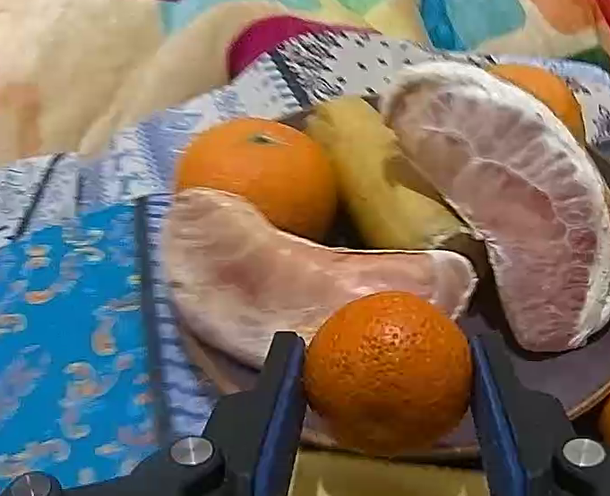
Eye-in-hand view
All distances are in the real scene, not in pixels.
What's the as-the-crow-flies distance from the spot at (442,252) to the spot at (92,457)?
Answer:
It's about 13.8 centimetres.
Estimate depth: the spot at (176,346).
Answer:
Close to 20.2 centimetres.
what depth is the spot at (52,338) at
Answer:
Looks like 20.7 centimetres.
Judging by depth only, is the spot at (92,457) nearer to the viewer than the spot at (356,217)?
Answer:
Yep
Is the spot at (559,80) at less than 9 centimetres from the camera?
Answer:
Nope
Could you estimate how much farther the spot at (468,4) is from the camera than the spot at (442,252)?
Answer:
Estimated 32.6 centimetres.
